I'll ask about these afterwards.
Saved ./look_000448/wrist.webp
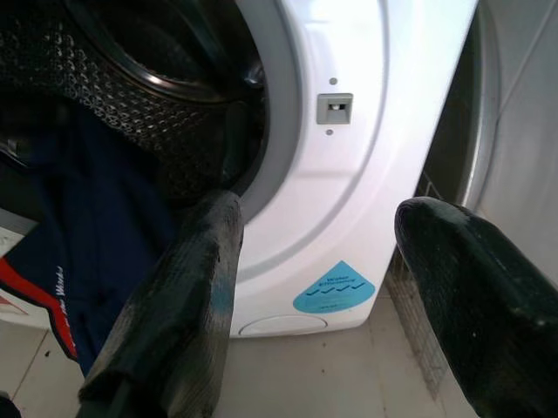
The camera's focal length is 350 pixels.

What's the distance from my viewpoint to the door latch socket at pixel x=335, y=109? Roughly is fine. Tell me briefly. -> It's about 0.27 metres away.
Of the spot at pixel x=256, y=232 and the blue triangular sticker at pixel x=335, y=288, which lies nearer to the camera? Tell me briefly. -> The spot at pixel x=256, y=232 is nearer.
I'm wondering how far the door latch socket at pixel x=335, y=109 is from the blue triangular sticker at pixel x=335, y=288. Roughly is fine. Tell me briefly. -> Somewhere around 0.25 metres.
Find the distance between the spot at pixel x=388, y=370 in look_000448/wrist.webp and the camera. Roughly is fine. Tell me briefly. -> I'd say 0.58 metres.
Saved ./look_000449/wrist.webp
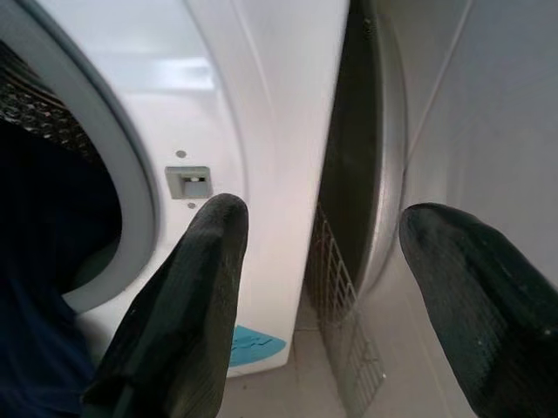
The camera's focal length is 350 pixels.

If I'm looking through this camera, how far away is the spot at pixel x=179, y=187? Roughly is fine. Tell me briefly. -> 0.23 metres.
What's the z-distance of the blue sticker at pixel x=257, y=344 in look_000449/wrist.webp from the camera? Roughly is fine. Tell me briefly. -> About 0.44 metres.
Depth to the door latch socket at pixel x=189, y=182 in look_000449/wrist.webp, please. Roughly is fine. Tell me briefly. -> 0.23 metres or so.
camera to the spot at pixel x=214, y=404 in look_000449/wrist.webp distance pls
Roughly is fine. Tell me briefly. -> About 0.07 metres.
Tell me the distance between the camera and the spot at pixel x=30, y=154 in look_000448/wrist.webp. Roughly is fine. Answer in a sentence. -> The spot at pixel x=30, y=154 in look_000448/wrist.webp sits about 0.42 metres away.
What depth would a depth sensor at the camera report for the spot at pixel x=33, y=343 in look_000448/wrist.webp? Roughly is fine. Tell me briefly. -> Roughly 0.62 metres from the viewpoint.
